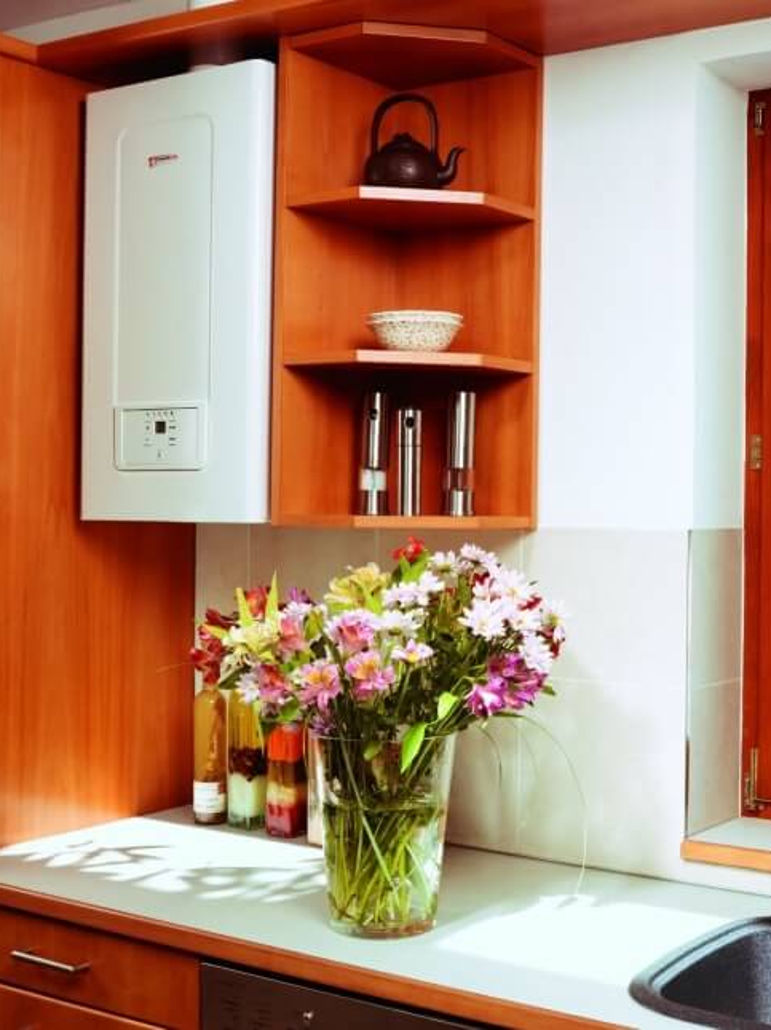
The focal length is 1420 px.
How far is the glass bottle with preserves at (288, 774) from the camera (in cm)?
238.9
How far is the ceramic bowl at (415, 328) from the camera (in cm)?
218.8
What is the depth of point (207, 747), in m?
2.484
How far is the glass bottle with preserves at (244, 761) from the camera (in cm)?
244.5
